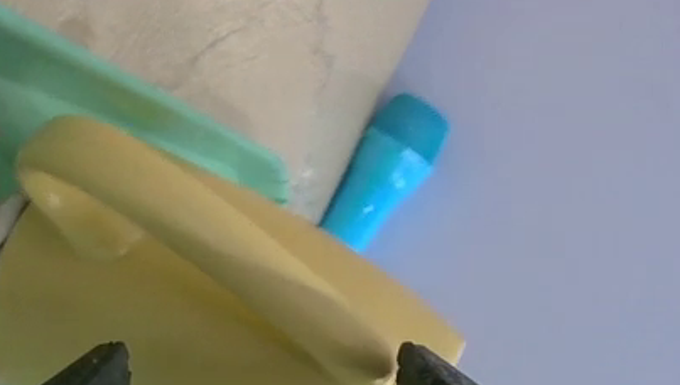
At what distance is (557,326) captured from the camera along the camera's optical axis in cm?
43.6

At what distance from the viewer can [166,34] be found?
204mm

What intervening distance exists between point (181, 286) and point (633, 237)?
0.349 metres

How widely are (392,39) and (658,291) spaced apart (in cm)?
20.7

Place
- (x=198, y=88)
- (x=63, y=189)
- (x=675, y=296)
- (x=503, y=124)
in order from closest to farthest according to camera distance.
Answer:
(x=63, y=189) → (x=198, y=88) → (x=675, y=296) → (x=503, y=124)

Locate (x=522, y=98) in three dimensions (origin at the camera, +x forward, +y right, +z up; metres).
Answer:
(0.466, 0.109, 0.056)

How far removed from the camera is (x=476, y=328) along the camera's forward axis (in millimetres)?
444

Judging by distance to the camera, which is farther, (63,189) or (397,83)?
(397,83)

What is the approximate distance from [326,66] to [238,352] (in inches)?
8.00

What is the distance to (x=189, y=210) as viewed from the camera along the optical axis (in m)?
0.128

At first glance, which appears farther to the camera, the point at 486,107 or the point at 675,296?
the point at 486,107

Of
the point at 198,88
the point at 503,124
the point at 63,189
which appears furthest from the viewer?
the point at 503,124

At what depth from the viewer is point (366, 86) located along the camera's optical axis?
0.404 metres

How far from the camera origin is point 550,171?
0.454 m

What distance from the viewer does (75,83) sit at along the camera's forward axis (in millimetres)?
169

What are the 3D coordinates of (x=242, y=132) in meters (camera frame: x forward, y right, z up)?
(0.275, -0.037, 0.022)

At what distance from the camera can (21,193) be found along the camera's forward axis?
0.165 m

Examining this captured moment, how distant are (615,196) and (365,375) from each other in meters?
0.343

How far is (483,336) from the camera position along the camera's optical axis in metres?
0.443

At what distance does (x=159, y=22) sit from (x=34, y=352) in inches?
3.64

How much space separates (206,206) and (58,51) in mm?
58

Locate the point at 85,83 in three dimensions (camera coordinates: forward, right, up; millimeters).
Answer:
(172, -61, 26)

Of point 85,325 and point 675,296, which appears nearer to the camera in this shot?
point 85,325
